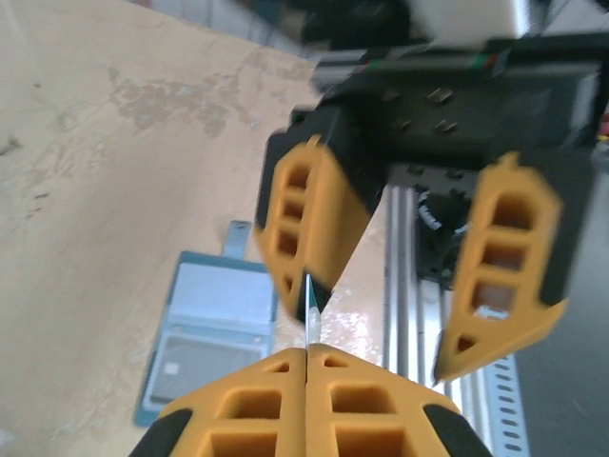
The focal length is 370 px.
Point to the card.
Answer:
(311, 303)

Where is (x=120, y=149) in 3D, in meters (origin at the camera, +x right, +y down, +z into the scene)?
(-0.208, -0.088, 0.425)

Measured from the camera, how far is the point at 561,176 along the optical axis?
9.2 centimetres

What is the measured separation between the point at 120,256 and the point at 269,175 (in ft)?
0.931

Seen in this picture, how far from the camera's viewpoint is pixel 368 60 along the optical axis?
133 mm

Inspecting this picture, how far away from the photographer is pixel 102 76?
0.475 meters

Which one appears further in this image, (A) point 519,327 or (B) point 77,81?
(B) point 77,81

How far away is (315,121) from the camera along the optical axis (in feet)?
0.436

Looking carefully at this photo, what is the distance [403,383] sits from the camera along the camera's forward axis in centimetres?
7.0

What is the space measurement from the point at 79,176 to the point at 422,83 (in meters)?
0.393

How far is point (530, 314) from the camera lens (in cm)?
9.4

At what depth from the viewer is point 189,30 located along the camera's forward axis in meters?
0.567

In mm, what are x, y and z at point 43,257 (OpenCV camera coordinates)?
(-241, 29, 344)

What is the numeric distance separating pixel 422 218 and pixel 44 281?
0.419 m

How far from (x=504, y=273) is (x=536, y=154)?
32mm

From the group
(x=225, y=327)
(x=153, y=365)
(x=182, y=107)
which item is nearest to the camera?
(x=153, y=365)

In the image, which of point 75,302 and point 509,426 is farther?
point 509,426

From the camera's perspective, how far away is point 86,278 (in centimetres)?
34.4
